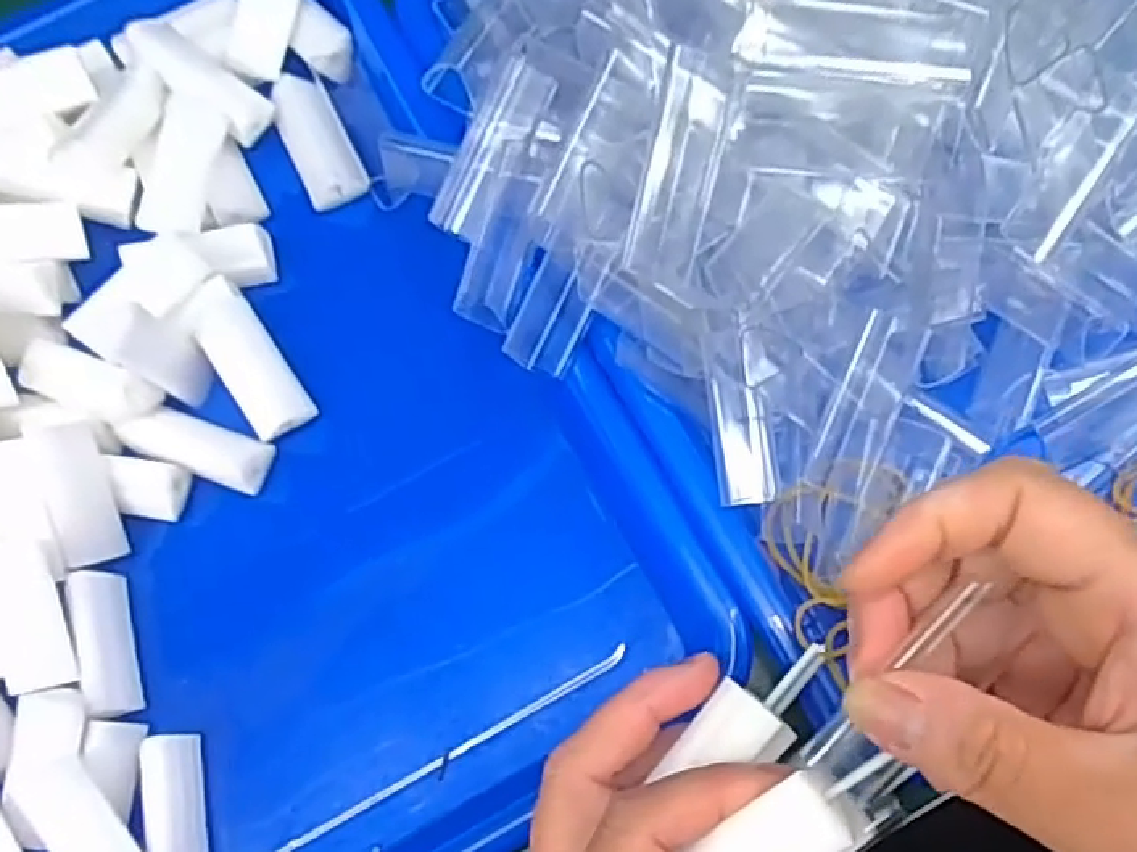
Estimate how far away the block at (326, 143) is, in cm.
32.4
